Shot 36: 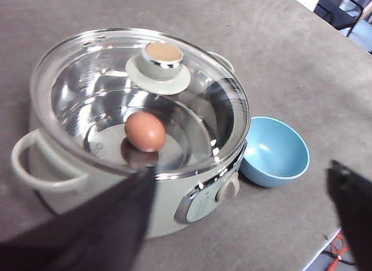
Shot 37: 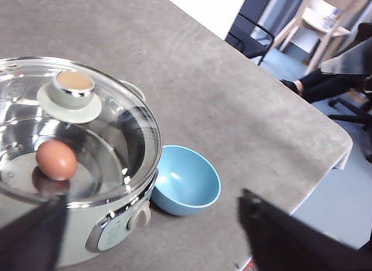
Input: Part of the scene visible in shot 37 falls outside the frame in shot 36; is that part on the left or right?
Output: right
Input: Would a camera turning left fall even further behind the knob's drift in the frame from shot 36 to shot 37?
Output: no
